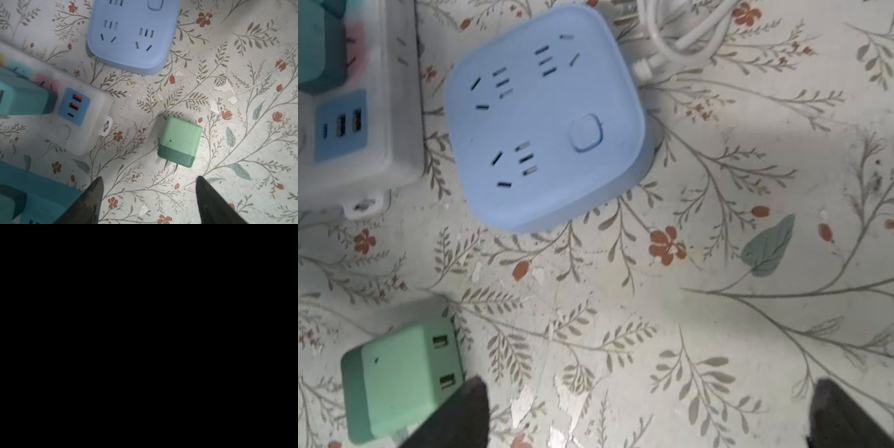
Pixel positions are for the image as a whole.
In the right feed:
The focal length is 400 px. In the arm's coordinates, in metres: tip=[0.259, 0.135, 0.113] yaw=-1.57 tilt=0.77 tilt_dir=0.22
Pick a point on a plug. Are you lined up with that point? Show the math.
Plug: at (394, 381)
Where the gripper would land if lowered straight down: (690, 346)
Offset right in the image ~ -0.136 m
Offset up in the image ~ -0.014 m
Image right, in the arm's axes = (cos(yaw), sin(yaw)) = (cos(-1.57), sin(-1.57)) = (0.001, -1.000)
Image up, in the arm's axes = (-sin(yaw), cos(yaw)) = (1.000, 0.001)
Move = offset right * image right + offset up * image up = -0.136 * (0.001, -1.000) + (-0.014) * (1.000, 0.001) = (-0.014, 0.136) m
Goal = tip + move = (0.259, 0.135) + (-0.014, 0.136) = (0.245, 0.271) m
Distance to move = sqrt((-0.014)**2 + 0.136**2) = 0.137 m
Lined up (within 0.02 m)? 0.137 >= 0.02, so no
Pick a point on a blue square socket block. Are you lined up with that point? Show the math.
Blue square socket block: at (544, 118)
Where the gripper would land if lowered straight down: (690, 346)
Offset right in the image ~ -0.066 m
Offset up in the image ~ 0.101 m
Image right, in the arm's axes = (cos(yaw), sin(yaw)) = (cos(-1.57), sin(-1.57)) = (0.001, -1.000)
Image up, in the arm's axes = (-sin(yaw), cos(yaw)) = (1.000, 0.001)
Move = offset right * image right + offset up * image up = -0.066 * (0.001, -1.000) + 0.101 * (1.000, 0.001) = (0.101, 0.066) m
Goal = tip + move = (0.259, 0.135) + (0.101, 0.066) = (0.360, 0.201) m
Distance to move = sqrt(0.101**2 + 0.066**2) = 0.121 m
Lined up (within 0.02 m)? 0.121 >= 0.02, so no
